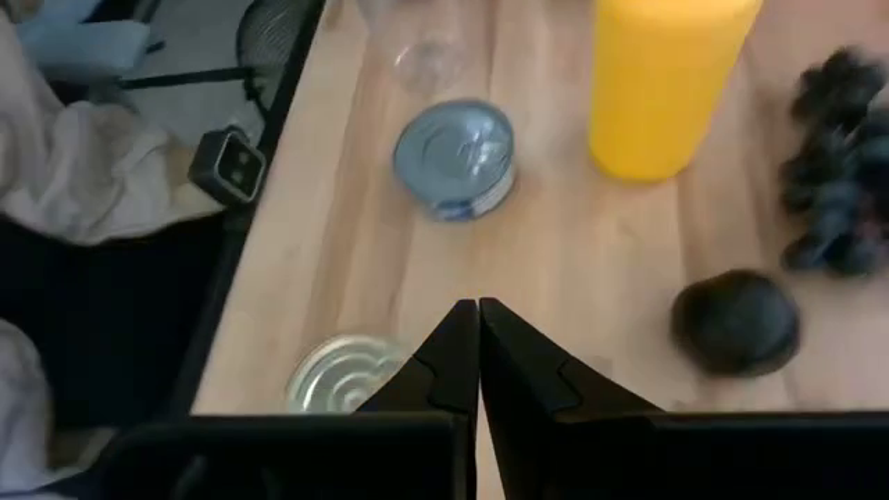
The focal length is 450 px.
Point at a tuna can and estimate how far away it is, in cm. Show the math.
Location: (454, 157)
Opposite edges: (453, 100), (453, 220)
Size in the image = 220 - 100 = 120 px
True size ≈ 8.9 cm
Distance from the camera = focal length * true size / size in the image = 450 * 8.9 / 120 = 33.4 cm
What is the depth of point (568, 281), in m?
0.287
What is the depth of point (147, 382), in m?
0.510
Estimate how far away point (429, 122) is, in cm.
32.8
